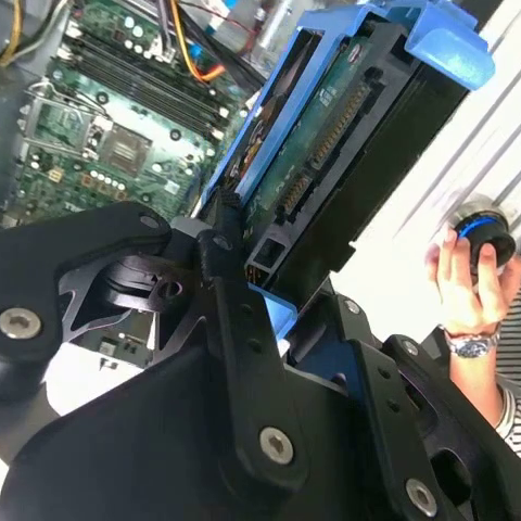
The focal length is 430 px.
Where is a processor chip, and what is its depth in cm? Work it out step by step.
Pixel: (125, 149)
Edge pixels: (104, 140), (144, 160)
Span in pixels = sqrt((144 - 104)^2 + (160 - 140)^2) = 45 px
Actual span ≈ 4.2 cm
Depth = focal length * actual span / span in pixels = 430 * 4.2 / 45 = 40.1 cm
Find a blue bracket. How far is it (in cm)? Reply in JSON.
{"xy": [444, 40], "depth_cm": 9.1}
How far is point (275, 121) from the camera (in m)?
0.156
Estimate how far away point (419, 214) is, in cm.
49.0
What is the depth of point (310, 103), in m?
0.129
